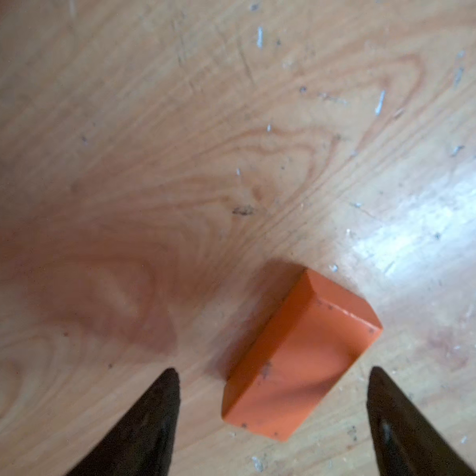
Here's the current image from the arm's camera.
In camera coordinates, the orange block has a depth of 3 in.
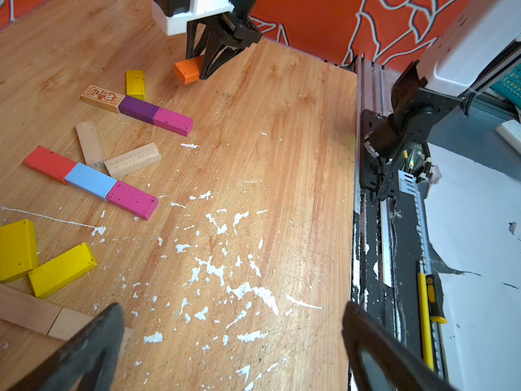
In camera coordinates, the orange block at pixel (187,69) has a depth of 13 in.
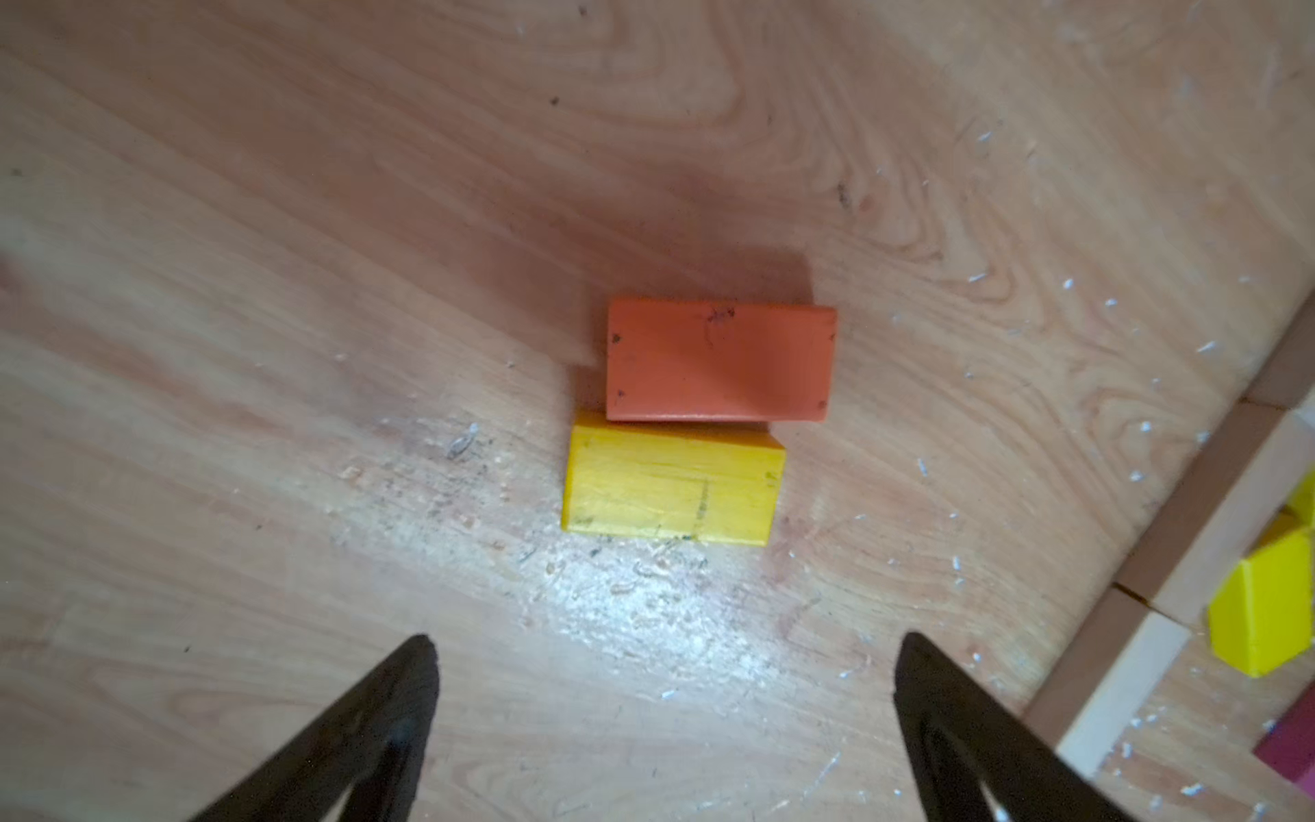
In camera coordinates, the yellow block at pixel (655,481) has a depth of 5 in.
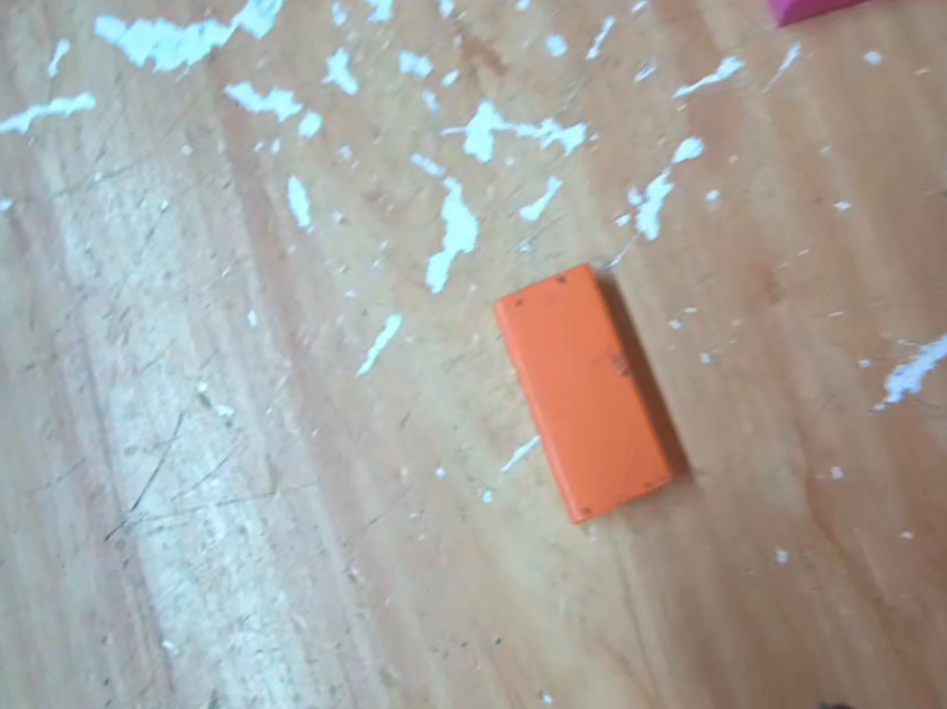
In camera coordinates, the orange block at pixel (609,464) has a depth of 8 in.
